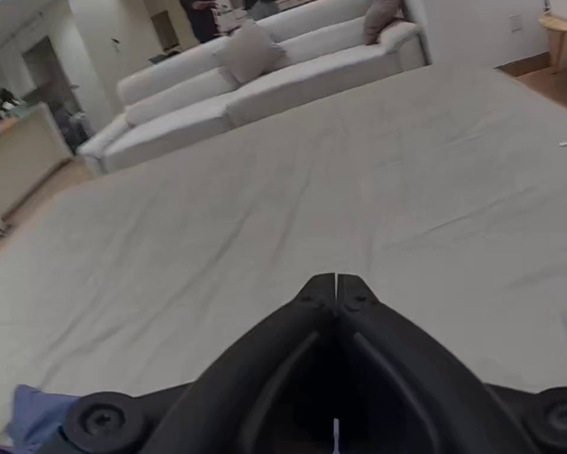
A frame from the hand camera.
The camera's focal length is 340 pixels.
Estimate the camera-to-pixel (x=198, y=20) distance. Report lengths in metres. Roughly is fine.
Around 3.3m.
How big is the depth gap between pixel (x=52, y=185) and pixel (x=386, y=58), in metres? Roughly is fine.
Around 2.1m.
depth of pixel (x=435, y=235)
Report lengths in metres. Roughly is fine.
Around 0.5m.
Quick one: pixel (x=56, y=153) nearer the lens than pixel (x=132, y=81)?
No.
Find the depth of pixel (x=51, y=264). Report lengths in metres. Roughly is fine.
Around 0.9m.
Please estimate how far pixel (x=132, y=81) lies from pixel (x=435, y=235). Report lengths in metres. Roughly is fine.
Around 3.0m.
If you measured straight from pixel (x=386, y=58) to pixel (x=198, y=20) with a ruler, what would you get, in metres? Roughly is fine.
Around 2.7m.
